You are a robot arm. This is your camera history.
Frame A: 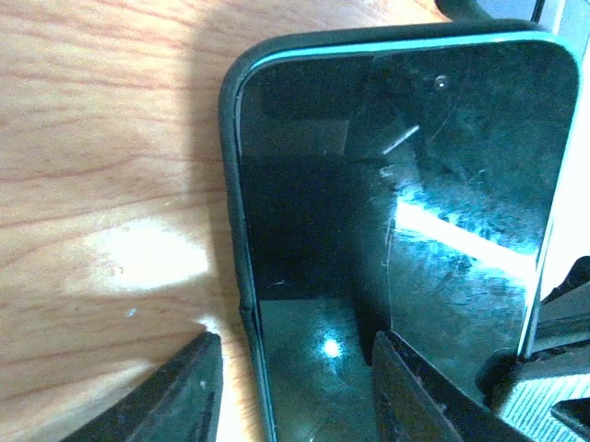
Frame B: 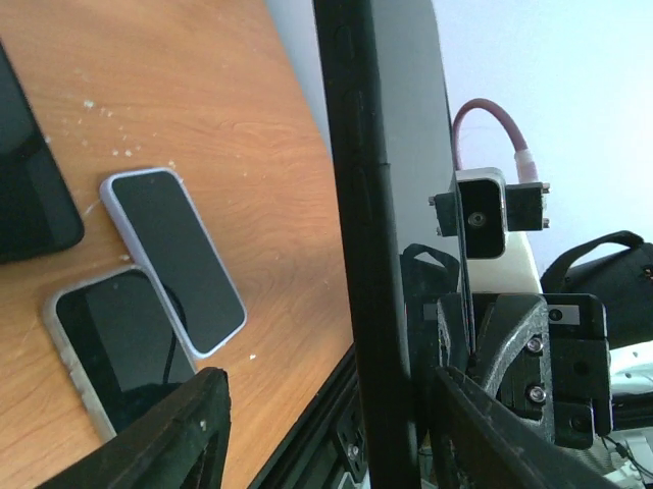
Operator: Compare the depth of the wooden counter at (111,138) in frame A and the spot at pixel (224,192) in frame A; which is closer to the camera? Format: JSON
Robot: {"answer": "wooden counter at (111,138) in frame A"}
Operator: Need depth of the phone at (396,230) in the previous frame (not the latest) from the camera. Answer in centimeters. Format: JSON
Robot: {"answer_cm": 8.4}
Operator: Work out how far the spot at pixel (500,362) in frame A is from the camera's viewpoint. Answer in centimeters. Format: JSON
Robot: {"answer_cm": 10.3}
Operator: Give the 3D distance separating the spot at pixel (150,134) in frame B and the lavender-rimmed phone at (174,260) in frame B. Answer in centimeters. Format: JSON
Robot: {"answer_cm": 12.3}
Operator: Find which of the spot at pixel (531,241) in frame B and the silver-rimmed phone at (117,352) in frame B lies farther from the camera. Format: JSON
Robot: {"answer": "spot at pixel (531,241) in frame B"}
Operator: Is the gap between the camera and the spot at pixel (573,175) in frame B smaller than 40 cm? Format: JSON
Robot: {"answer": false}
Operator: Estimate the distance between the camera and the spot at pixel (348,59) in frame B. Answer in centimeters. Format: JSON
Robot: {"answer_cm": 7.2}
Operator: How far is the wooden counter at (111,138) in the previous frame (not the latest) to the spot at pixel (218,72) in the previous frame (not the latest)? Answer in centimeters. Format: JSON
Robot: {"answer_cm": 2.7}
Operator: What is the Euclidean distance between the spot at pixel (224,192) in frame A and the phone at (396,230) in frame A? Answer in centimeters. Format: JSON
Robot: {"answer_cm": 4.2}
